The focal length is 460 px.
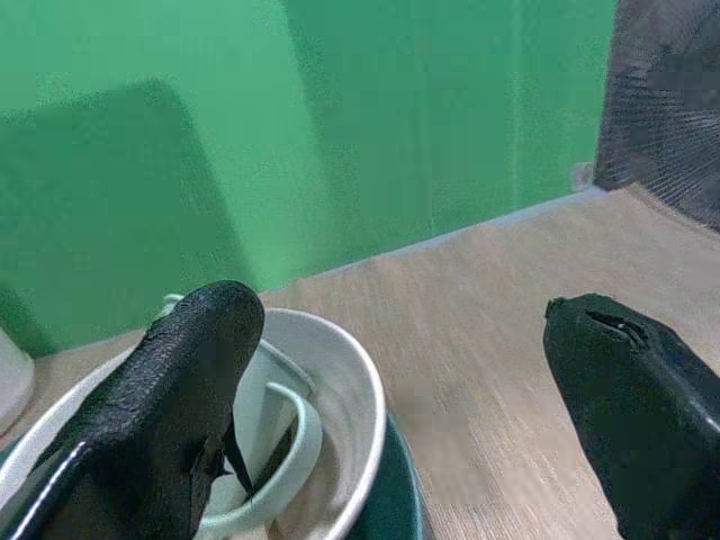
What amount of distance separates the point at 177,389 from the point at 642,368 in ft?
0.226

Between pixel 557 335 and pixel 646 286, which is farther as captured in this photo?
pixel 646 286

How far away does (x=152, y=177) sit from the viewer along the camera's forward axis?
0.349 metres

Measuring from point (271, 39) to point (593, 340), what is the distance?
12.51 inches

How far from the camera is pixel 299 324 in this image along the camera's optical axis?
0.798ft

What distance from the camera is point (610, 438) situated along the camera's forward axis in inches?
3.03

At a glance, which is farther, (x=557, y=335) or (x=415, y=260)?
(x=415, y=260)

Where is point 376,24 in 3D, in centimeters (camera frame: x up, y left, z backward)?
(18.2, -1.1, -33.7)

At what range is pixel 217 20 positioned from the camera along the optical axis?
1.012ft

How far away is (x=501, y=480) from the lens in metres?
0.239

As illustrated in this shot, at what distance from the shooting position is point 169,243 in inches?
14.90

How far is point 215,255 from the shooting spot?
0.395 meters

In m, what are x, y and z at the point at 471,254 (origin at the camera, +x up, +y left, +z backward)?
(0.014, -0.099, -0.413)

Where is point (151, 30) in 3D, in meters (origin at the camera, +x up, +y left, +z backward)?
(0.159, 0.139, -0.301)

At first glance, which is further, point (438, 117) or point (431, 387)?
point (438, 117)

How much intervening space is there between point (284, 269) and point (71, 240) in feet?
0.555

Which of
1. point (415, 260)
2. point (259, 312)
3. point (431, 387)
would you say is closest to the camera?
point (259, 312)

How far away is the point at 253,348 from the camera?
102mm

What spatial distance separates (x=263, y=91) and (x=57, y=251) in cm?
20.4

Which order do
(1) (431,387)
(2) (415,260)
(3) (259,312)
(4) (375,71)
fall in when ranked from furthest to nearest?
(2) (415,260), (4) (375,71), (1) (431,387), (3) (259,312)

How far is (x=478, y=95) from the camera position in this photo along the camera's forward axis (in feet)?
1.257

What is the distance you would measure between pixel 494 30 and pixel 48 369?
45.8 cm

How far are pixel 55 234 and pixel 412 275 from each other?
0.286m
